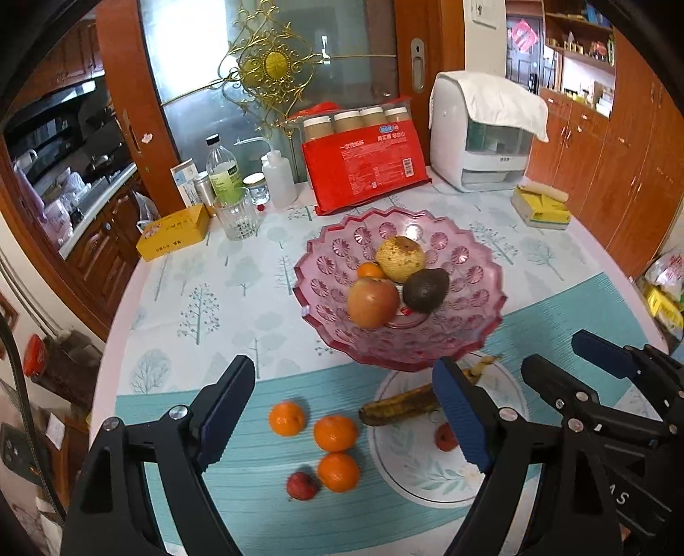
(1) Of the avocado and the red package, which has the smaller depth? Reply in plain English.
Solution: I'd say the avocado.
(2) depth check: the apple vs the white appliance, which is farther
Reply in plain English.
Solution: The white appliance sits farther back.
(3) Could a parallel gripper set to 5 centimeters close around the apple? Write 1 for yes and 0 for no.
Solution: 0
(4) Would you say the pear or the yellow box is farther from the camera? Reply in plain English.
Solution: The yellow box lies farther out.
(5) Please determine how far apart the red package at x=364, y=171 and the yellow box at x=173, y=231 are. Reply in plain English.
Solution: Looks like 43.8 centimeters.
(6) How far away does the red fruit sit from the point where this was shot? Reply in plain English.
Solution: Around 20.6 centimeters.
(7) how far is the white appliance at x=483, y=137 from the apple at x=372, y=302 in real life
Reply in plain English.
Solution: About 47.1 centimeters apart.
